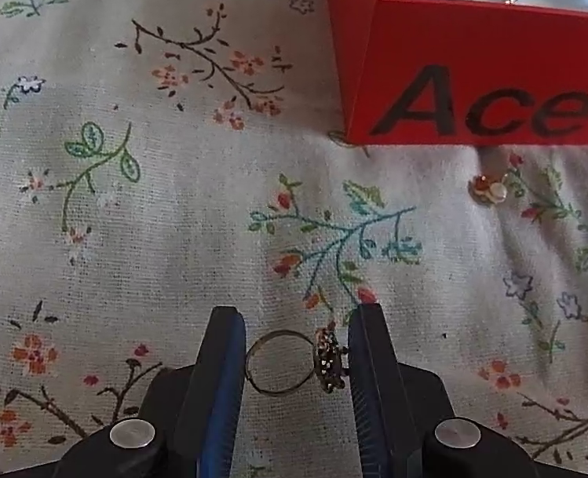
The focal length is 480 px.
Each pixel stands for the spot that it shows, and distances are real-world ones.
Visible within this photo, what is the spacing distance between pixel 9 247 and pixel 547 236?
0.505 feet

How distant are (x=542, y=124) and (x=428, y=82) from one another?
0.047 metres

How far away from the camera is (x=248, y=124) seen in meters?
0.170

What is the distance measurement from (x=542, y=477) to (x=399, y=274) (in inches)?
3.25

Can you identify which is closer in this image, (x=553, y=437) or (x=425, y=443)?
(x=425, y=443)

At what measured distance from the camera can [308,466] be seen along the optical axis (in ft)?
0.405

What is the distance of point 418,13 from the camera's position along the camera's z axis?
0.131m

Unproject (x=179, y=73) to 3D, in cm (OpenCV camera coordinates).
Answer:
(-3.6, -5.1, 17.1)

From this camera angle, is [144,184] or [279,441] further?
[144,184]

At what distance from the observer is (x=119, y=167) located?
15.4 centimetres

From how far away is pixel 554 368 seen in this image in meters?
0.145

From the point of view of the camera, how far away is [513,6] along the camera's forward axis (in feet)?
0.427

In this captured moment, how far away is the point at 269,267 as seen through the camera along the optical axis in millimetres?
151

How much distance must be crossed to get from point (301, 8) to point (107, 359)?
14.2 cm

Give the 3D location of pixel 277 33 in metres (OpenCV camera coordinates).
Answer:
(-0.006, -0.071, 0.192)

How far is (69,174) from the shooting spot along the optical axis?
0.492ft

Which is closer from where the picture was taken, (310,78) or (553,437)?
(553,437)
